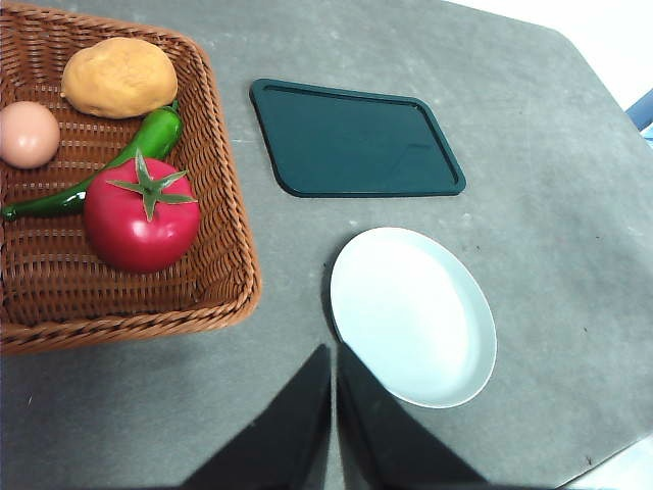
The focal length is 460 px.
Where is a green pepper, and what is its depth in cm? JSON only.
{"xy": [155, 135], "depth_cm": 39.8}
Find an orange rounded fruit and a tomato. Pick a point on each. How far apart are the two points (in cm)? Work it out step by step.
Orange rounded fruit: at (118, 77), depth ≈ 37.8 cm
Tomato: at (141, 216), depth ≈ 31.1 cm
Difference in the image plane ≈ 12.6 cm
Depth difference = 37.8 − 31.1 = 6.7 cm
Straight-line distance = √(difference in the image plane² + depth difference²) = √(12.6² + 6.7²) = 14.3 cm
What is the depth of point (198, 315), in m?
0.311
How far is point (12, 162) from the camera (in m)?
0.344
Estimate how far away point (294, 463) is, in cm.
7.2
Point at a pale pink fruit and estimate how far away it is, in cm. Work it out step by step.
Position in the image: (28, 134)
Opposite edges: (30, 102), (30, 168)
Span in the image = 168 − 102 = 66 px
Physical span ≈ 5.0 cm
Distance from the camera = focal length × physical span / span in the image = 460 × 5.0 / 66 = 34.8 cm
